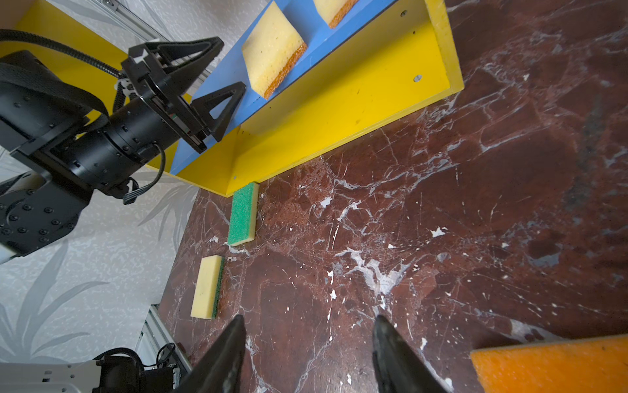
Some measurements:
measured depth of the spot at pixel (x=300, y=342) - 296 mm
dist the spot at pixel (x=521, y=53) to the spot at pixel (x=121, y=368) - 695 mm
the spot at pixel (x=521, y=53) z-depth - 227 mm
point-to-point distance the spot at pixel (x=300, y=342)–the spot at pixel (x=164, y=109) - 311 mm
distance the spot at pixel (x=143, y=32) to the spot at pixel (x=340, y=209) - 782 mm
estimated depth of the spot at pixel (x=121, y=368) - 379 mm
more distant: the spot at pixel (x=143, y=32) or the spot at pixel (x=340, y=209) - the spot at pixel (x=143, y=32)
